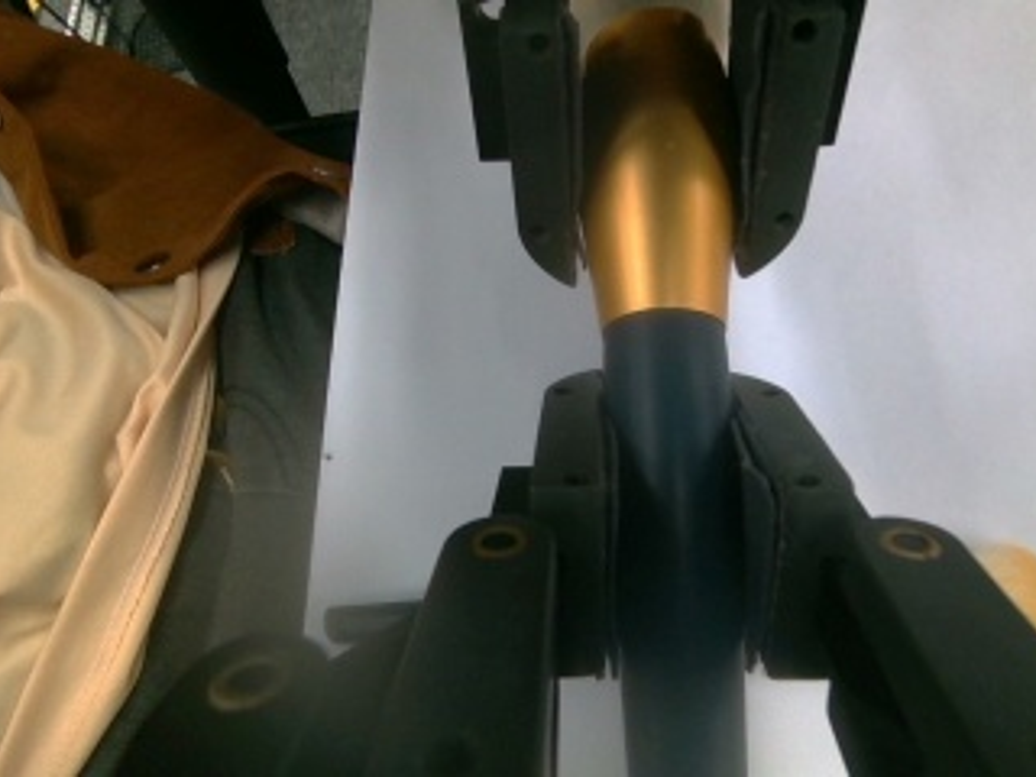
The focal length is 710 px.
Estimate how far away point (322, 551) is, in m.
0.188
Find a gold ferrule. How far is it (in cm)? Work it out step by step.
Position in the image: (658, 218)
Endpoints: (587, 166), (730, 166)
Size in the image = 730 - 587 = 143 px
Actual size ~ 1.8 cm
Distance from the camera = focal length * actual size / size in the image = 710 * 1.8 / 143 = 8.9 cm
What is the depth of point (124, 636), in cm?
22.9
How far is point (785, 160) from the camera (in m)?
0.085
